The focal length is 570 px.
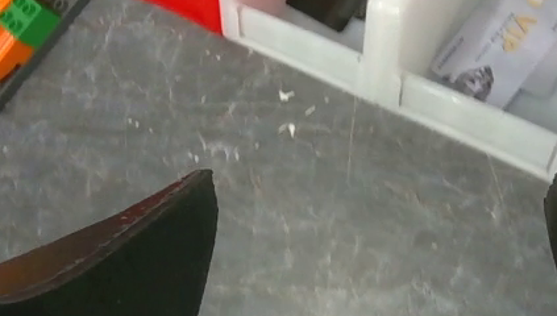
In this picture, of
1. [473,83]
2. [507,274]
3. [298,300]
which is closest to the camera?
[507,274]

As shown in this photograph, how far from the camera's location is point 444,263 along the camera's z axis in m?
0.32

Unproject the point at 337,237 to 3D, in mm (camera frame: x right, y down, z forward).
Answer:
(37, 49, 352)

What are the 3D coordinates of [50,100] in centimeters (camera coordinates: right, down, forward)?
(-17.5, -4.6, 48.4)

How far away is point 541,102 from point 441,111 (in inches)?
2.65

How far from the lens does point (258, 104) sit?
1.310 feet

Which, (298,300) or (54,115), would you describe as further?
(54,115)

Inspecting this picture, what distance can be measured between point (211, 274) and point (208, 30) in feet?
0.58

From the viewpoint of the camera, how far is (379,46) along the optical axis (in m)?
0.30

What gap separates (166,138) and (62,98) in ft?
0.35

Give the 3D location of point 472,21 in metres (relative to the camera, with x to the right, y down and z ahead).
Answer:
(0.122, -0.086, 0.341)

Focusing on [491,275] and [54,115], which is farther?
[54,115]

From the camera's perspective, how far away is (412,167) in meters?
0.34

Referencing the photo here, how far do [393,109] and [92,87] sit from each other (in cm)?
25.5

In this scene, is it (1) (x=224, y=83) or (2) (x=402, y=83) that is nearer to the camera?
(2) (x=402, y=83)

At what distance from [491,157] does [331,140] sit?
0.10m

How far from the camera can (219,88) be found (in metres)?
0.42

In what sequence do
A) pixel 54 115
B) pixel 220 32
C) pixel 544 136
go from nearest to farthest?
pixel 544 136, pixel 220 32, pixel 54 115

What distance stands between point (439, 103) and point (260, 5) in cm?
15.3

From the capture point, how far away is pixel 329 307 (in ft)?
1.13

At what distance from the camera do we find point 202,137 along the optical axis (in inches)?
16.26

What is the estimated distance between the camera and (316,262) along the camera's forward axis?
0.35 meters

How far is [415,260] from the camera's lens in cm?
32.7
